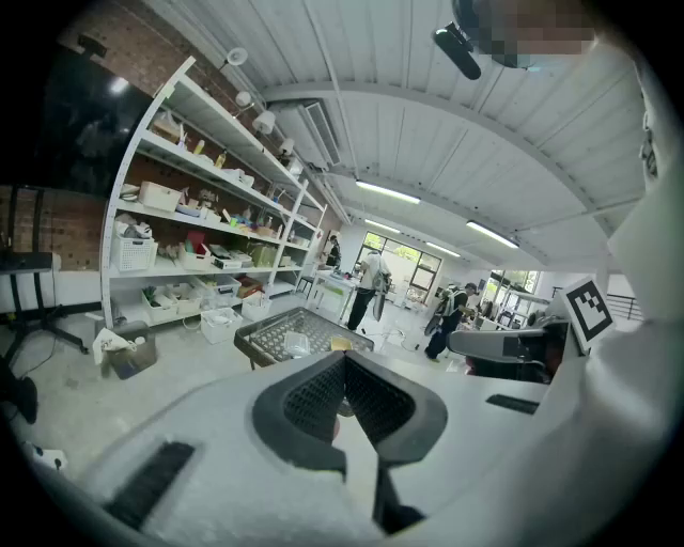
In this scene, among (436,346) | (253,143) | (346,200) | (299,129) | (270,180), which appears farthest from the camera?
(346,200)

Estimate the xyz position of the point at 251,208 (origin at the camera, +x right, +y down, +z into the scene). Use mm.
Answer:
(-1353, -950, 2131)

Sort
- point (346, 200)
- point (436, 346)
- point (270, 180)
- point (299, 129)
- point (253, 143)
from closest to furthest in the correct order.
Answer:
point (253, 143) < point (299, 129) < point (270, 180) < point (436, 346) < point (346, 200)

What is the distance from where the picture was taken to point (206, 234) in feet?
5.17

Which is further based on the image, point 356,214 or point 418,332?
point 356,214

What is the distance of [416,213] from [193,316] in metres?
4.79

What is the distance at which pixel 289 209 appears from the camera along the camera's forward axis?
9.790 feet

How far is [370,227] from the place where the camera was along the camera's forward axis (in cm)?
552.9

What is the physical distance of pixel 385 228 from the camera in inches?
205.59

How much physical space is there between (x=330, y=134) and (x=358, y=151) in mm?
698

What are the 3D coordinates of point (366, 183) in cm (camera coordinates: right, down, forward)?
(41.9, -161.4, 268.2)

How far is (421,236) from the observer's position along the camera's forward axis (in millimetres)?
4837

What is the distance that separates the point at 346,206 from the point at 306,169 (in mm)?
2342

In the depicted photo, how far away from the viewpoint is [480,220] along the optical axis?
2556mm

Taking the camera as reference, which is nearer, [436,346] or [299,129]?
[299,129]

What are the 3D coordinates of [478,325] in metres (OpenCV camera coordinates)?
(2.465, 0.963, 2.361)

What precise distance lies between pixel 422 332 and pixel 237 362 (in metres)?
4.11

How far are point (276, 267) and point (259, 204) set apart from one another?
3.291ft

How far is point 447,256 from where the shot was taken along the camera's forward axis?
16.783 ft

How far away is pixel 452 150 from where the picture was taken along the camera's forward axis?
1517mm

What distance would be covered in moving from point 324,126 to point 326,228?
3818mm

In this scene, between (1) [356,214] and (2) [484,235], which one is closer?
(2) [484,235]

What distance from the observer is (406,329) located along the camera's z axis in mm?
3680
